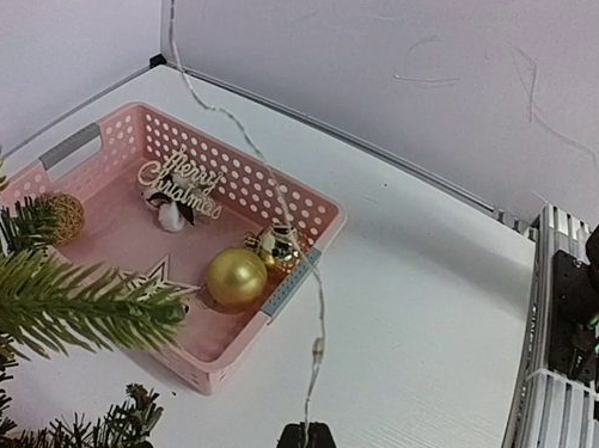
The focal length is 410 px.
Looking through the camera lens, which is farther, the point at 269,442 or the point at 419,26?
the point at 419,26

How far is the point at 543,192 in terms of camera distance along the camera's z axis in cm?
55.2

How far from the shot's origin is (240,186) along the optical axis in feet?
1.450

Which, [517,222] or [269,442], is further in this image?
[517,222]

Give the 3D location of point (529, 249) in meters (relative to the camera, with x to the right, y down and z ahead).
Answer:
(0.330, 0.035, 0.522)

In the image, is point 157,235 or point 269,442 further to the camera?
point 157,235

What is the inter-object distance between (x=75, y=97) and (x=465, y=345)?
666mm

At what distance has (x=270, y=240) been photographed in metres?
0.398

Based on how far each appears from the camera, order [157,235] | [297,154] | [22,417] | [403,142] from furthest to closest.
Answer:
[403,142] > [297,154] > [157,235] > [22,417]

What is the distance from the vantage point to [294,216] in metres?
0.423

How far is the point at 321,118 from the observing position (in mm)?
660

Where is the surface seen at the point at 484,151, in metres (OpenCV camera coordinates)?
(0.277, -0.110, 0.561)

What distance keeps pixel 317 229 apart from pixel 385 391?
0.173 metres

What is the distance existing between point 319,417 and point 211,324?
0.132 meters

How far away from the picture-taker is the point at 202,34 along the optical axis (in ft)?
2.136

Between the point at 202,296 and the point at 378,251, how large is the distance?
0.683 ft

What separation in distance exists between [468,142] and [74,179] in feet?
1.754

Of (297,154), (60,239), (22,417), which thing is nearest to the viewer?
(22,417)

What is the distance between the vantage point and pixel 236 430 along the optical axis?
308 millimetres

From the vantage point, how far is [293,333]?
38.0 centimetres

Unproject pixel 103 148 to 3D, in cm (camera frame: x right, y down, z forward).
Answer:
(-23.0, -8.9, 43.5)

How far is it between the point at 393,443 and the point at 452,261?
0.243 m

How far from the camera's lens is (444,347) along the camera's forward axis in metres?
0.394
